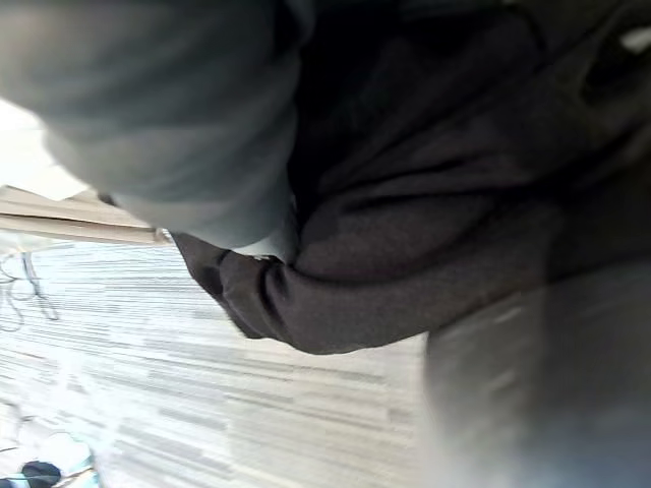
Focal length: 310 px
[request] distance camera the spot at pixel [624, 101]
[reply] 74 millimeters
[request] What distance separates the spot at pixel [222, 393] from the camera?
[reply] 797 millimeters
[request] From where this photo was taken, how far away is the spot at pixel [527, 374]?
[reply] 84 millimeters
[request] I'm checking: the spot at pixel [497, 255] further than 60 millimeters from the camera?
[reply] Yes
